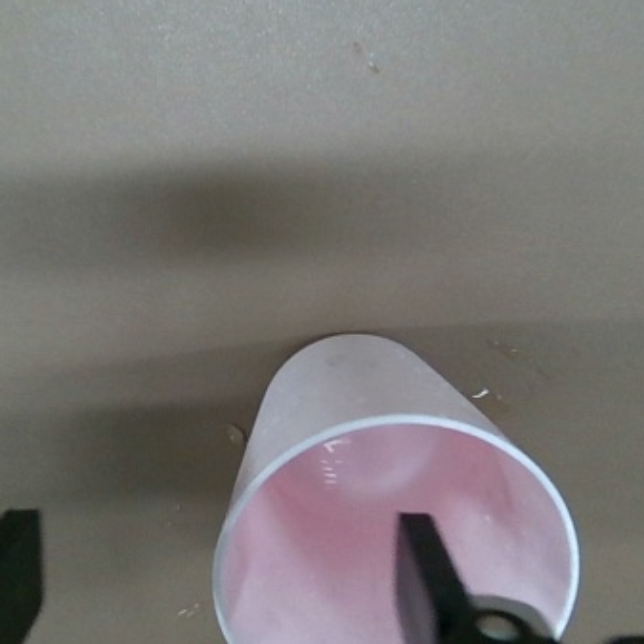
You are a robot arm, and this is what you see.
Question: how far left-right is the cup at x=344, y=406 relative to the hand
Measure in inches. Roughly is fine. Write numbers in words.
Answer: One inch to the right

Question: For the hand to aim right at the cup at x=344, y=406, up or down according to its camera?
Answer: Up

